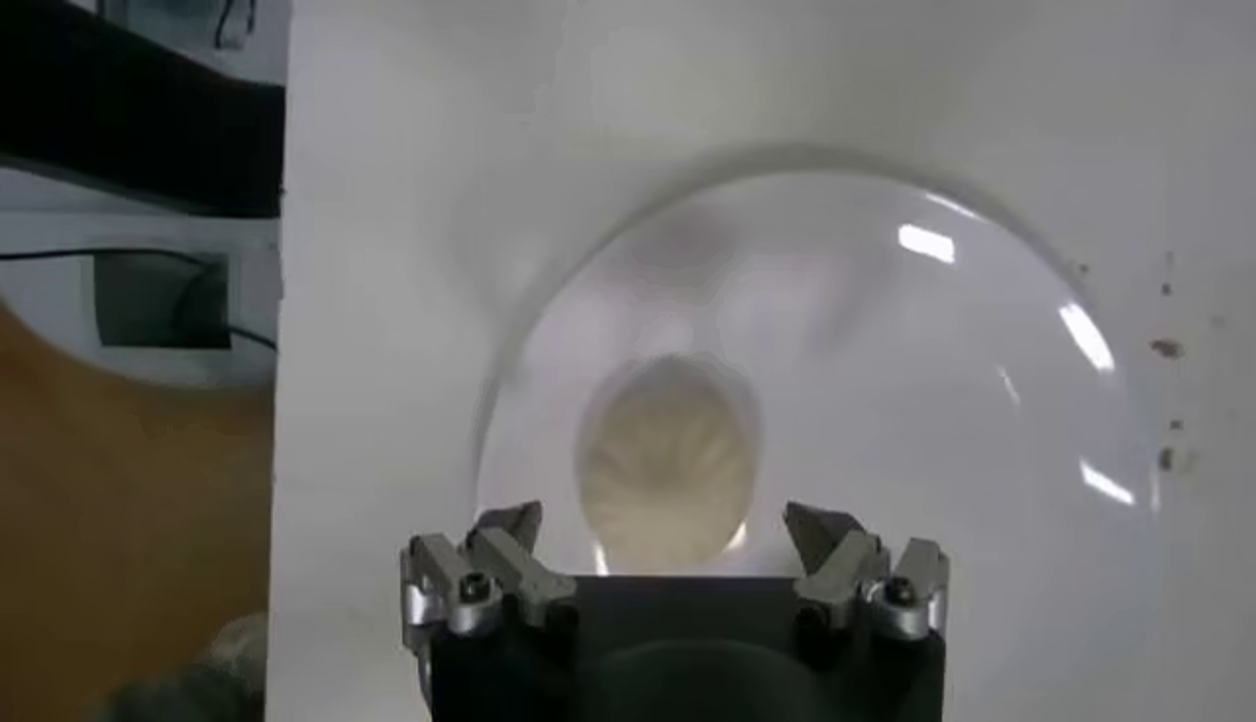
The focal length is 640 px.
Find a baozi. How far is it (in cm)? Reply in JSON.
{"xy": [672, 460], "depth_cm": 30.2}
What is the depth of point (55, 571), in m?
1.020
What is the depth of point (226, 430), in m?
1.008
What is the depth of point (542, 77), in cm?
31.0
